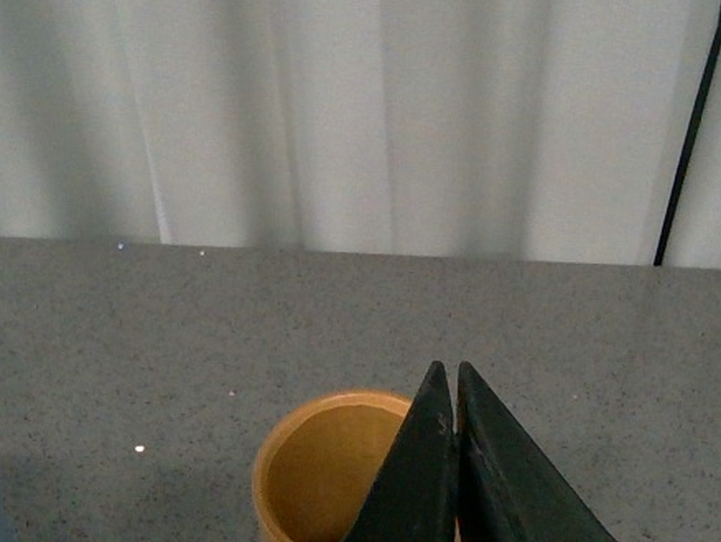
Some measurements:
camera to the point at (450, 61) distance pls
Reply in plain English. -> The point at (450, 61) appears at a camera distance of 49.2 centimetres.
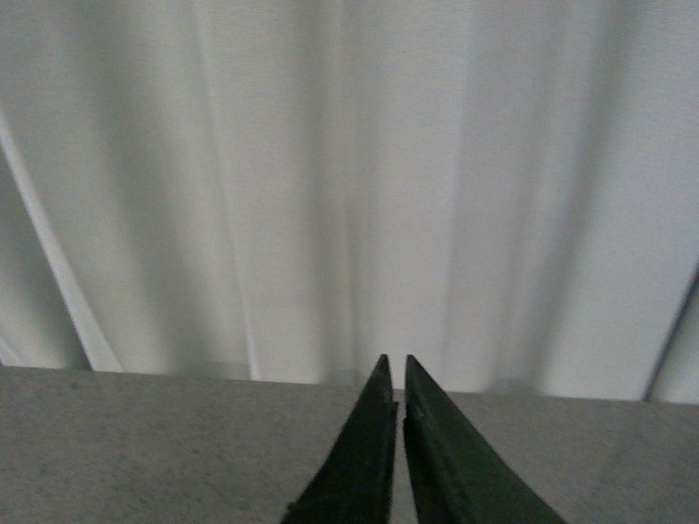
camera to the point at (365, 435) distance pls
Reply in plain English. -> The point at (365, 435) appears at a camera distance of 7.2 centimetres.
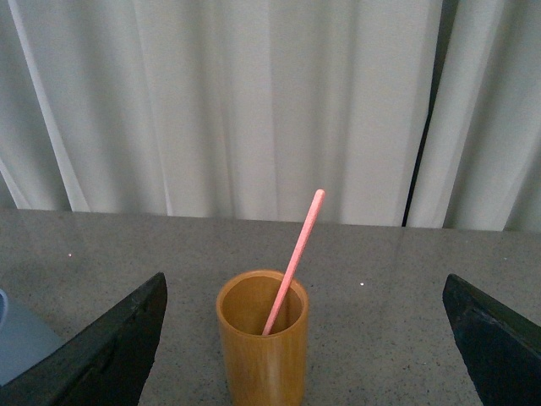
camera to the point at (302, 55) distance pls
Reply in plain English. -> The point at (302, 55) appears at a camera distance of 49.9 centimetres.
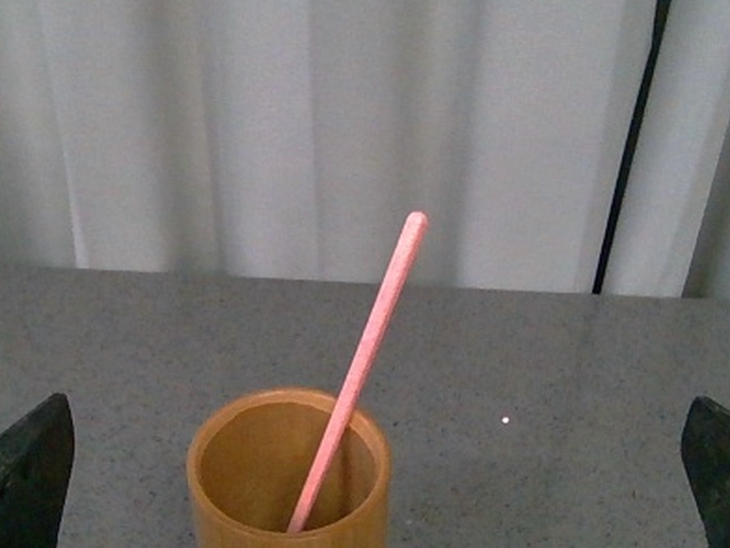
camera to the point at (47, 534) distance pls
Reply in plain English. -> The point at (47, 534) appears at a camera distance of 8.9 centimetres.
